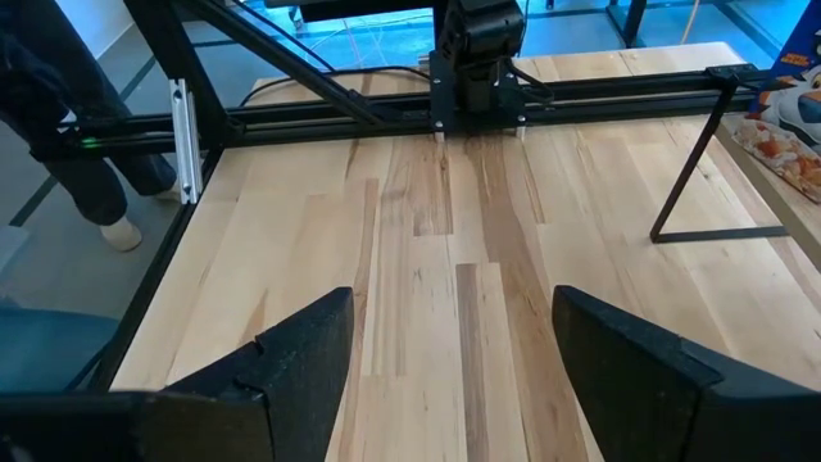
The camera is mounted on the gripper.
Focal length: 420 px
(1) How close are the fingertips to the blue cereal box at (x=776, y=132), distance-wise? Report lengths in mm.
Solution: 298 millimeters
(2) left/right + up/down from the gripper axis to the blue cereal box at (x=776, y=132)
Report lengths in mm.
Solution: right: 231 millimeters; up: 20 millimeters
